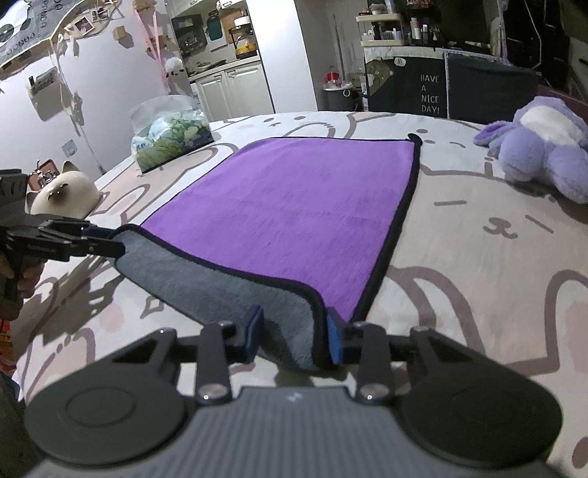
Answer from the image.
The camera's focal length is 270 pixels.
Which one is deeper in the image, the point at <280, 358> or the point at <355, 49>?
the point at <355, 49>
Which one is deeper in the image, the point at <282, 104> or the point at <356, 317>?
the point at <282, 104>
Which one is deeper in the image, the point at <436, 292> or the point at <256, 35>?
the point at <256, 35>
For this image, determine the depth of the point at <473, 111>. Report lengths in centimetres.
roughly 79.5 centimetres
